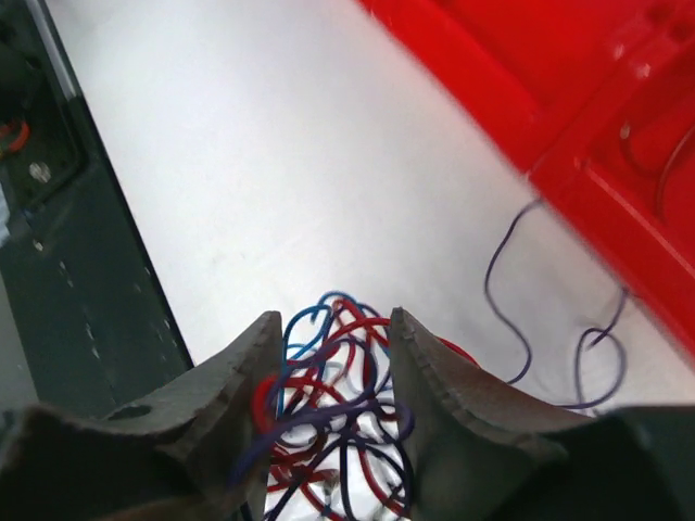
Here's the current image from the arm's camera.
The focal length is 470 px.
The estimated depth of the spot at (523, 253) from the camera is 23 cm.
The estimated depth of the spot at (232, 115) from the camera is 31 cm.
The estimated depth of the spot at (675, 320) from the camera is 18 cm.
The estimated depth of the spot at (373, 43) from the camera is 28 cm.
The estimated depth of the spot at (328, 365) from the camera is 26 cm.
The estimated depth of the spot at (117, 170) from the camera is 34 cm.
